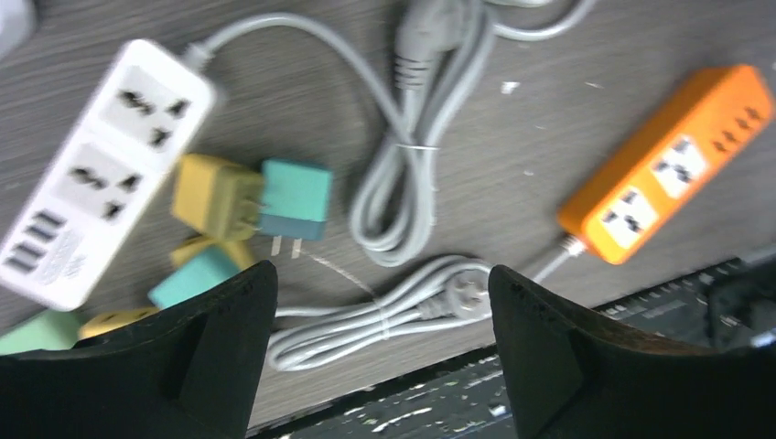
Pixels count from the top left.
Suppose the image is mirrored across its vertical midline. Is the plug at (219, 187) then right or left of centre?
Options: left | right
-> right
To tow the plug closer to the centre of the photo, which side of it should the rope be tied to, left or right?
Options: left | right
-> right
